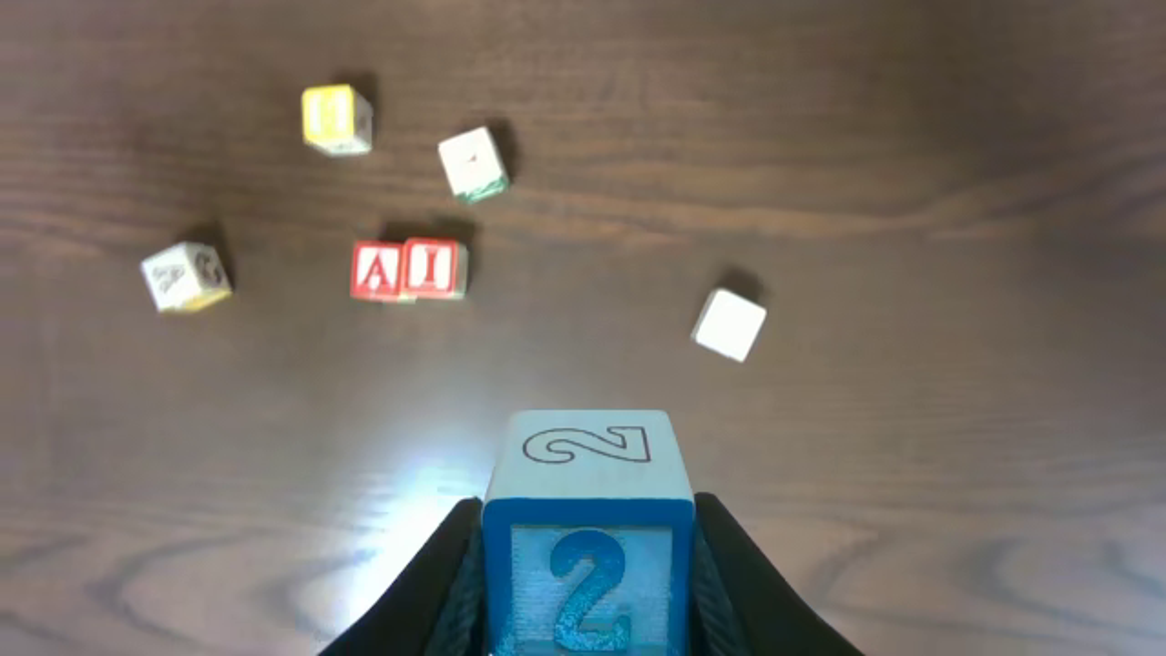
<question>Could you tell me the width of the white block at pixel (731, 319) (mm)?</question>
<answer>32 millimeters</answer>
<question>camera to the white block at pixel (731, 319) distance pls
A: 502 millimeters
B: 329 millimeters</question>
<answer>B</answer>
